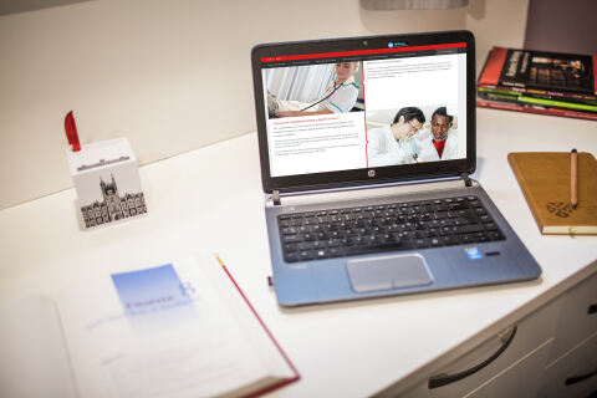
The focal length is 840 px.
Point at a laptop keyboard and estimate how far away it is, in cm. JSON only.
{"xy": [384, 229], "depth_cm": 112.5}
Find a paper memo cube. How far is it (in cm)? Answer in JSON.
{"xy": [106, 182], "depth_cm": 117.1}
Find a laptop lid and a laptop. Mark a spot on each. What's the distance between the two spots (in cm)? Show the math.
Laptop lid: pixel (363, 108), depth: about 118.6 cm
Laptop: pixel (376, 171), depth: about 120.2 cm
Gap across the image: about 9.0 cm
Depth gap = 120.2 - 118.6 = 1.6 cm
Distance = sqrt(gap across the image^2 + depth gap^2) = sqrt(9.0^2 + 1.6^2) = 9.1 cm
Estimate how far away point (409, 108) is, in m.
1.19
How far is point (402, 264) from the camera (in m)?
1.07
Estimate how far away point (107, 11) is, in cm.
119.8
